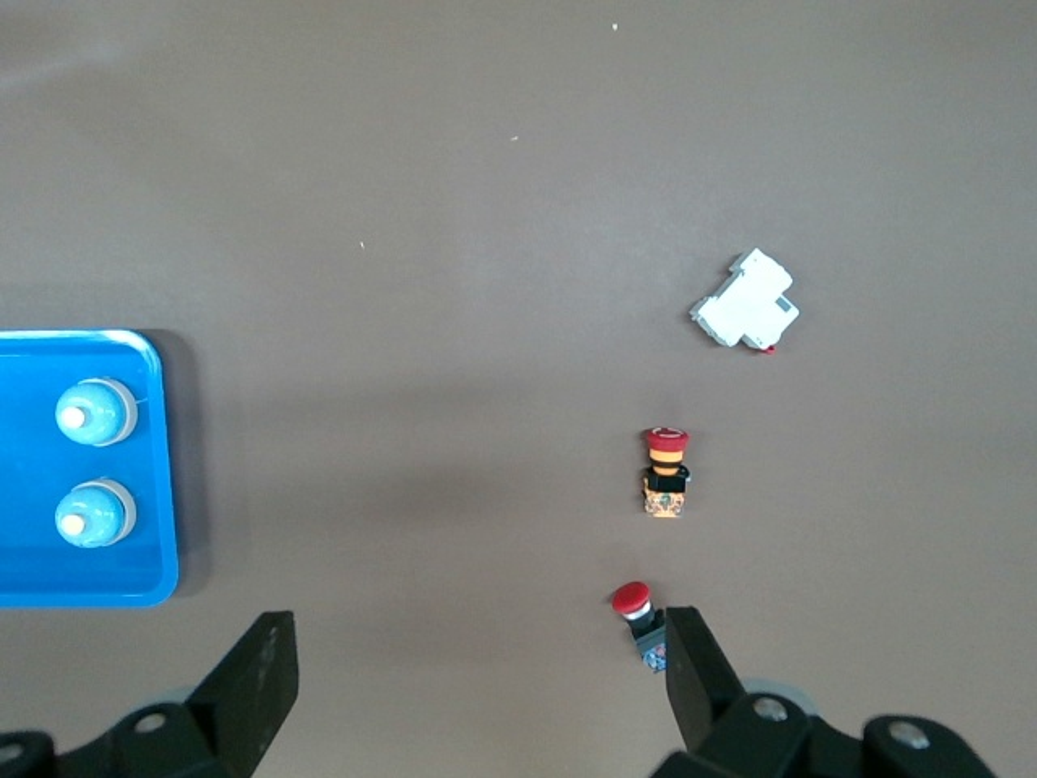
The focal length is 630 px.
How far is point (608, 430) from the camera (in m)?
0.59
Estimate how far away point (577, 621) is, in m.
0.61
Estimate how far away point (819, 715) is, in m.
0.61
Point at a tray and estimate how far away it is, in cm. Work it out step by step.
Position in the image: (44, 574)
Edges: (89, 331), (89, 605)
Size in pixels = 605 − 331 = 274 px
True size ≈ 26.3 cm
Depth = focal length × true size ÷ size in pixels = 630 × 26.3 ÷ 274 = 60.5 cm
